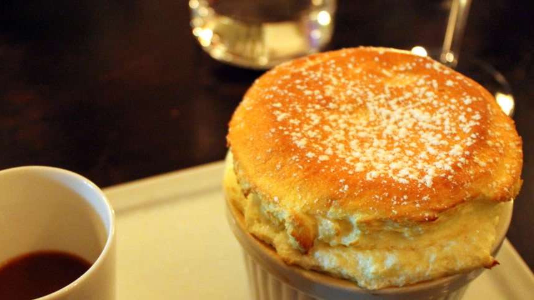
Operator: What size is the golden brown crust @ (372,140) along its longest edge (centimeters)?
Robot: close to 9.5 centimeters
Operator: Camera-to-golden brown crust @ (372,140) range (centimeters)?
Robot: Maybe 27.2 centimeters.
